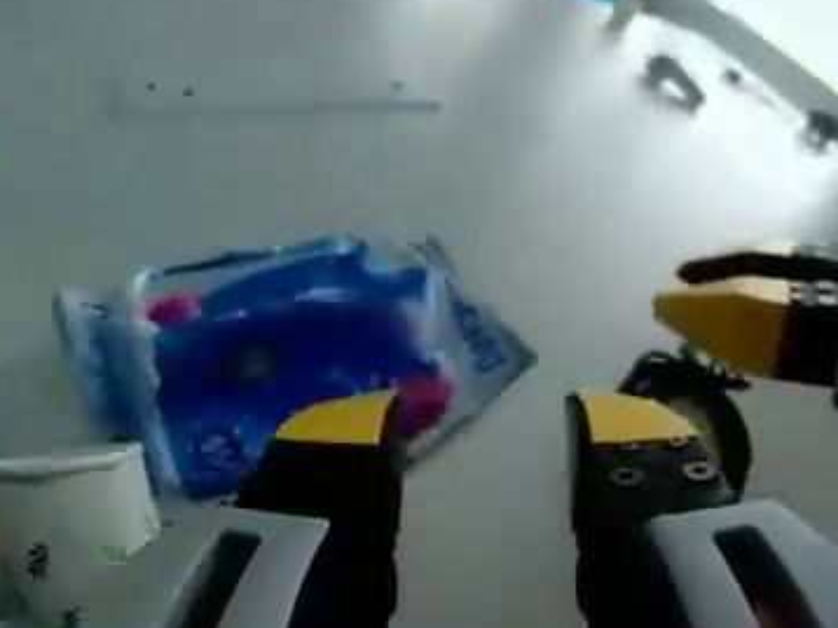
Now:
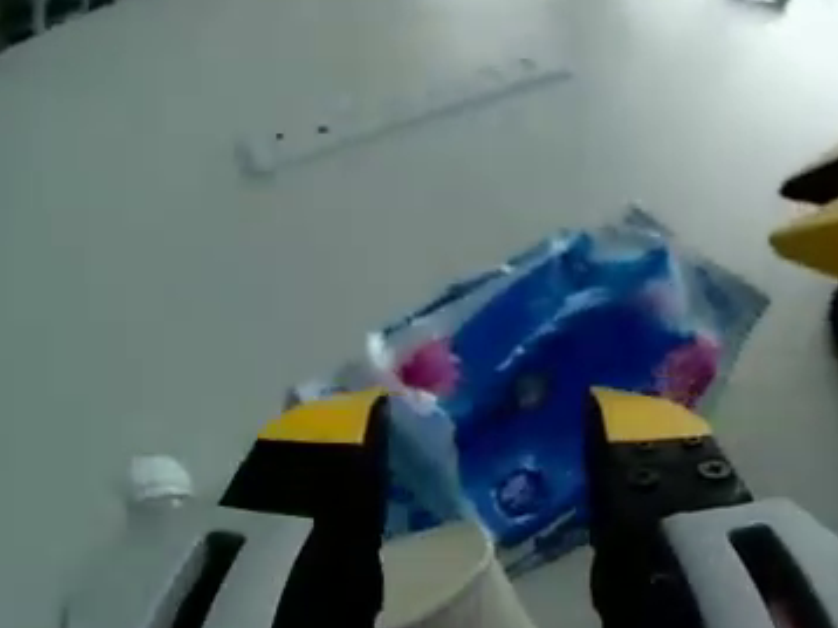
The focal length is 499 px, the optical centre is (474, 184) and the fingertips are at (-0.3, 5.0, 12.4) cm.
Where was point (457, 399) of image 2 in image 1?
[177, 344]
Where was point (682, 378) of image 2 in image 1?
[415, 402]
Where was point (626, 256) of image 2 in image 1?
[387, 268]
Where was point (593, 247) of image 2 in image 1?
[367, 256]
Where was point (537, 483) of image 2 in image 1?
[236, 449]
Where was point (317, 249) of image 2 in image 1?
[136, 190]
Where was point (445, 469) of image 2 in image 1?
[144, 395]
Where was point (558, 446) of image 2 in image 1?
[264, 423]
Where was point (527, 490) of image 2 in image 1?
[224, 452]
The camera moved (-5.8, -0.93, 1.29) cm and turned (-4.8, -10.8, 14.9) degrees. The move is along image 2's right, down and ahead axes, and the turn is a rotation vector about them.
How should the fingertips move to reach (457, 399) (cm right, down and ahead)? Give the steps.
Same point in image 1: (177, 344)
Lens distortion: too large to triangulate
Estimated depth ≈ 15.8 cm
Right of the camera ≈ -0.6 cm
Down from the camera ≈ 7.3 cm
From the fingertips = (right, down, depth) - fingertips = (-0.6, 7.3, 15.8) - (-0.3, 5.0, 12.4) = (-0.3, 2.3, 3.4) cm
Is that point where the fingertips would close? no
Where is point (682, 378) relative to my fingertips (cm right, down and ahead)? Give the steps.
Same point in image 1: (415, 402)
Lens distortion: too large to triangulate
Estimated depth ≈ 19.8 cm
Right of the camera ≈ 9.3 cm
Down from the camera ≈ 8.7 cm
From the fingertips = (right, down, depth) - fingertips = (9.3, 8.7, 19.8) - (-0.3, 5.0, 12.4) = (9.6, 3.7, 7.4) cm
Is that point where the fingertips would close? no
